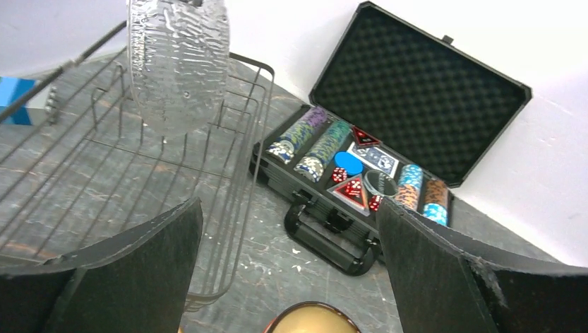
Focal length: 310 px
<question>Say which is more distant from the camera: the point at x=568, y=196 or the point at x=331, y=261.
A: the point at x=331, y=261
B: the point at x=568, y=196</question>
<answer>B</answer>
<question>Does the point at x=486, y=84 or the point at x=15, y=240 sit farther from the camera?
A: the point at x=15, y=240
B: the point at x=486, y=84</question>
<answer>B</answer>
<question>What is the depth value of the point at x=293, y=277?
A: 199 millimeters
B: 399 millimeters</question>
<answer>B</answer>
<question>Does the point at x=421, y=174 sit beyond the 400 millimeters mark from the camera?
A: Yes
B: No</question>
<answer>A</answer>
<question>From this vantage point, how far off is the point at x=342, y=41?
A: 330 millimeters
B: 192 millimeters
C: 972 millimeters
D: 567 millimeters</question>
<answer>D</answer>
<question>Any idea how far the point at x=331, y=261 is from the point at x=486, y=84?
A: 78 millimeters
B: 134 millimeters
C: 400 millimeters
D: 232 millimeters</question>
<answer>C</answer>
